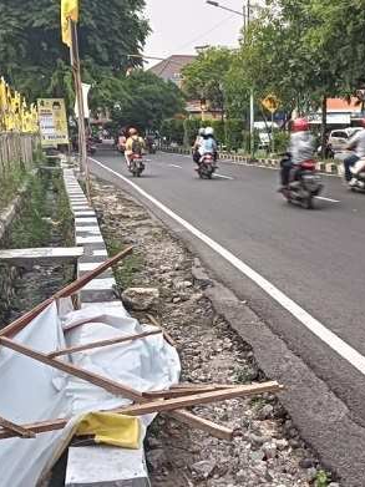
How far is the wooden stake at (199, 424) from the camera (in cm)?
335.4
